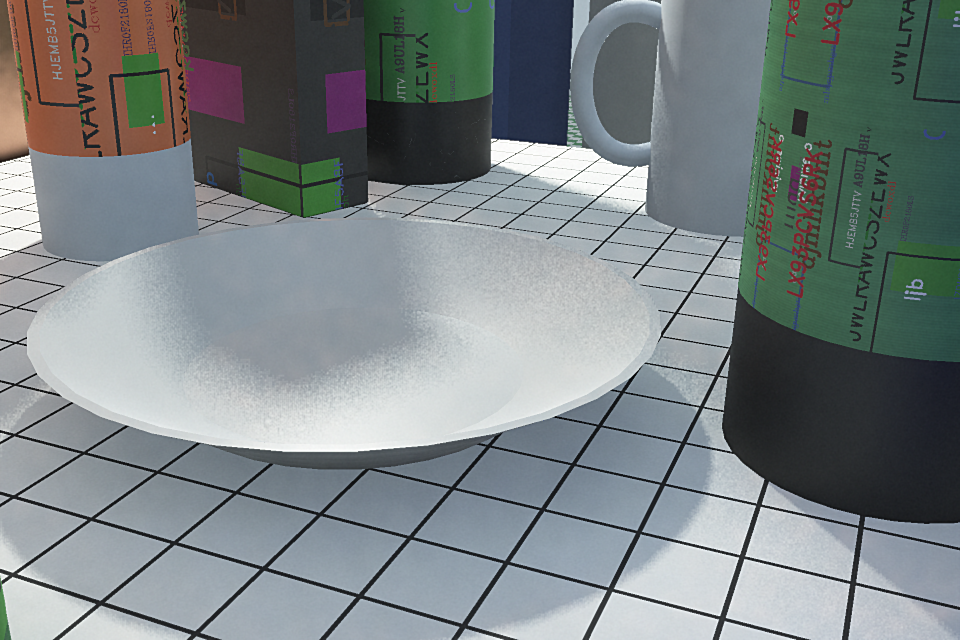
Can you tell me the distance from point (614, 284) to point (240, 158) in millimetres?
226

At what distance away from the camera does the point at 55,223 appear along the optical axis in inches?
15.44

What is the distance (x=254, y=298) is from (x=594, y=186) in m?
0.224

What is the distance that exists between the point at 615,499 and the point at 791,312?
0.192ft

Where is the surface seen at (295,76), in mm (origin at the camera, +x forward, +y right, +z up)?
(428, -76, 100)

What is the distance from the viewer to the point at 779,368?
241mm

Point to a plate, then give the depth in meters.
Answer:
(344, 338), 0.318 meters

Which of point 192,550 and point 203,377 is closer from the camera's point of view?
point 192,550

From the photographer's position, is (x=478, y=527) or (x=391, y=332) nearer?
(x=478, y=527)

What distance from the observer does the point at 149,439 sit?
26.5cm

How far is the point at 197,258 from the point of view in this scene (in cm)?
33.8

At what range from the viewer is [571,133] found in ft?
13.630

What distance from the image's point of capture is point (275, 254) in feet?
1.152

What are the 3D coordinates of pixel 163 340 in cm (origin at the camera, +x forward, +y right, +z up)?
(30.3, -9.2, -0.6)

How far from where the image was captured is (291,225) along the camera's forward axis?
1.182ft

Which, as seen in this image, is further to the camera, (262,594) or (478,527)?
(478,527)

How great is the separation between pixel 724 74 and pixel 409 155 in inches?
6.24

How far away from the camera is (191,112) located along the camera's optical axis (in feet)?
1.610
